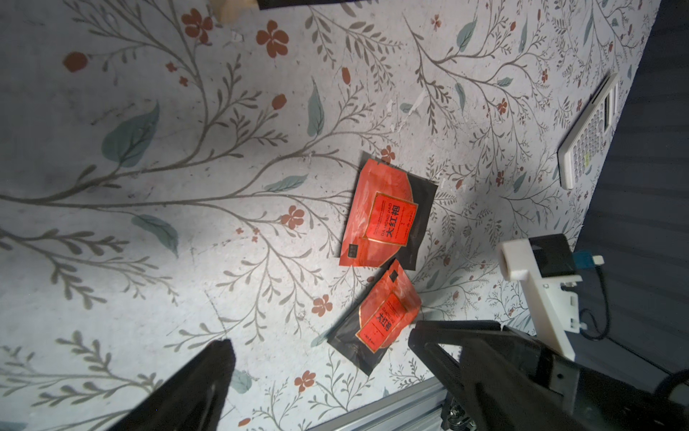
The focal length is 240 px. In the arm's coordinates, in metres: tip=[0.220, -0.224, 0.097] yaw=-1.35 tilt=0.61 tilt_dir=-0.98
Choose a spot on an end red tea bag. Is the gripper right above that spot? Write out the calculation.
End red tea bag: pixel (369, 329)
Spot straight below the gripper: (276, 266)
Gap right in the picture ≈ 0.077 m
Gap up in the picture ≈ -0.077 m
Picture right, in the arm's axes = (cos(yaw), sin(yaw)) = (cos(-1.35), sin(-1.35)) = (0.219, -0.976)
Picture up, in the arm's axes = (-sin(yaw), cos(yaw)) = (0.976, 0.219)
Move = gap right * picture right + gap up * picture up = 0.077 * (0.219, -0.976) + (-0.077) * (0.976, 0.219) = (-0.058, -0.092) m
Goal = tip + move = (0.220, -0.224) + (-0.058, -0.092) = (0.162, -0.316) m
Distance to move = sqrt((-0.058)^2 + (-0.092)^2) = 0.109 m
Lined up (within 0.02 m)? 0.109 >= 0.02, so no
